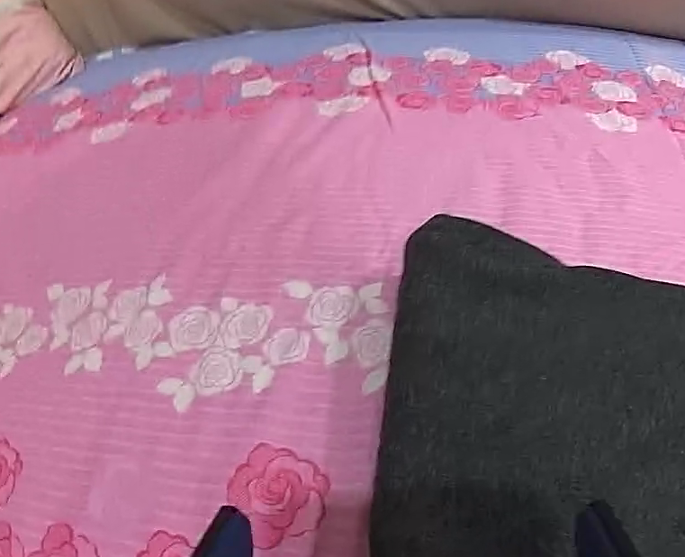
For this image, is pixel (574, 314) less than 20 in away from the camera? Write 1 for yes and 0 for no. 1
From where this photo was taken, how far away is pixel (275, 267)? Approx. 27.3 cm
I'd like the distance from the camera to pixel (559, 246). Approx. 26.1 cm
